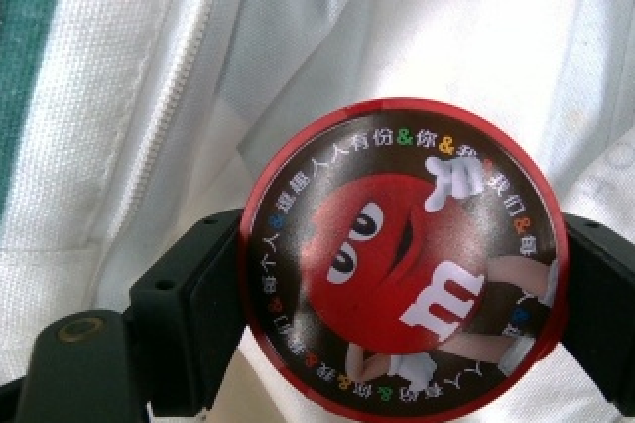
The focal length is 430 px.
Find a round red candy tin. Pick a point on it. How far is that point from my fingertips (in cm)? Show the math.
Where the fingertips would meet: at (407, 245), depth ≈ 11.2 cm
Round red candy tin: at (405, 243), depth ≈ 7.5 cm
Forward = object depth − fingertip depth = 7.5 − 11.2 = -3.7 cm
Right of the fingertips ≈ -0.4 cm
Down from the fingertips ≈ -0.1 cm
Straight-line distance = √(forward² + right² + down²) = √((-3.7)² + (-0.4)² + (-0.1)²) = 3.7 cm
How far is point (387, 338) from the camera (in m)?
0.076
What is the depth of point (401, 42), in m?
0.150
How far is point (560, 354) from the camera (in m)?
0.136
